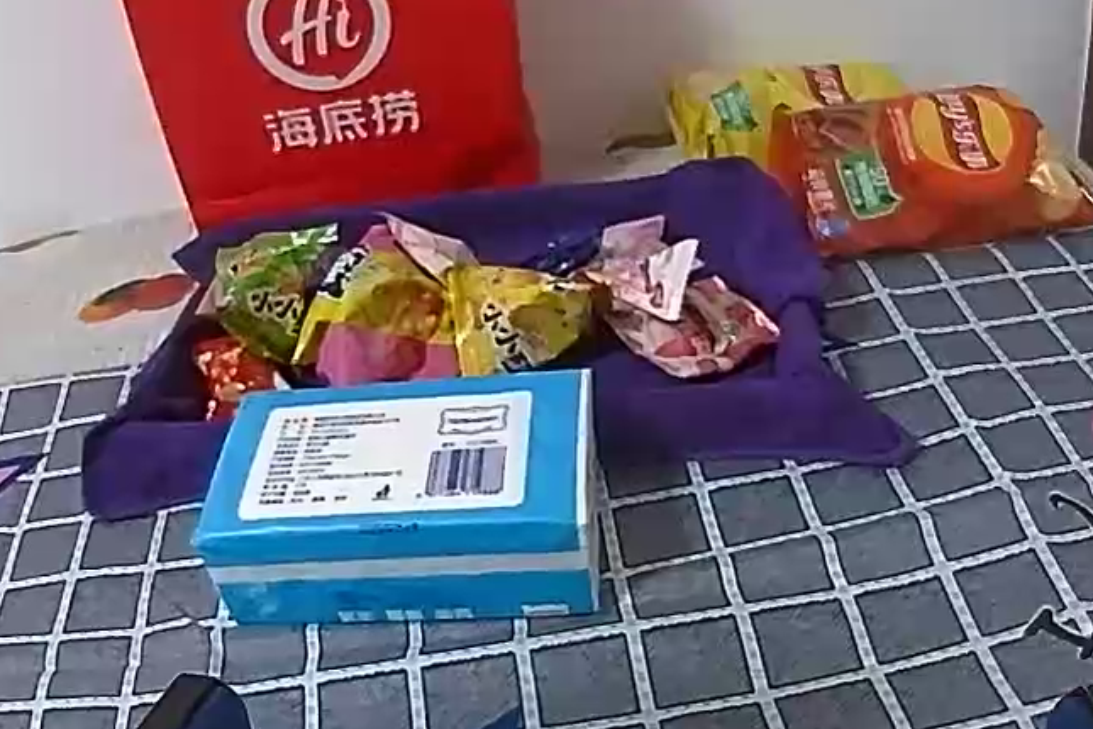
Which side is the blue box @ (395,500) on compared to the purple cloth @ (151,453) in the image, right or left?
(a) left (b) right
b

Would the blue box @ (395,500) turn out too wide for fingers spreading to 5 cm?
(a) No (b) Yes
b

